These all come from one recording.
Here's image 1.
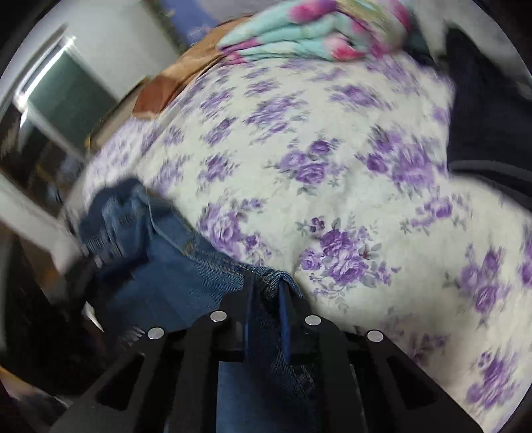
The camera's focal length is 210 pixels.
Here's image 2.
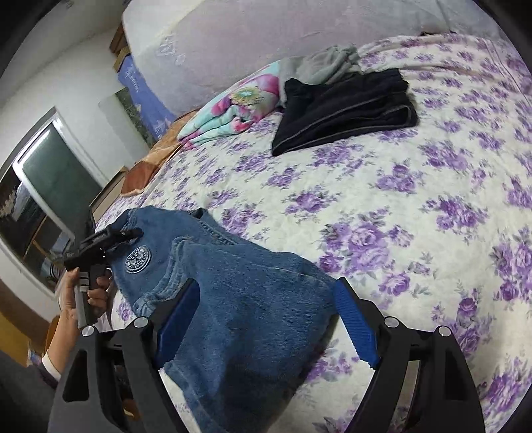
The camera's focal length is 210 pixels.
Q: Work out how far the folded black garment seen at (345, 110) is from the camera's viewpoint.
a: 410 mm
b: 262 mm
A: b
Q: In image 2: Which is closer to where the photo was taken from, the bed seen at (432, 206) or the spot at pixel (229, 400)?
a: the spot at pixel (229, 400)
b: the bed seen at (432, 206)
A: a
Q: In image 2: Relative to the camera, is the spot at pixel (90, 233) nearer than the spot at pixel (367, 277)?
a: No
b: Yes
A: a
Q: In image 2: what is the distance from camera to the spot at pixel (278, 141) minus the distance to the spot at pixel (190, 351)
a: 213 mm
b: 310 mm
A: a
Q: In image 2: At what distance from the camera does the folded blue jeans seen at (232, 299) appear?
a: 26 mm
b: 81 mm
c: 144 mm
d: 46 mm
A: c
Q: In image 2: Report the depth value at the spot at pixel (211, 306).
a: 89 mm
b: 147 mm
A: b
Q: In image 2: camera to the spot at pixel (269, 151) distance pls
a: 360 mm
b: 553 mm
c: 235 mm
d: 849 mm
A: a
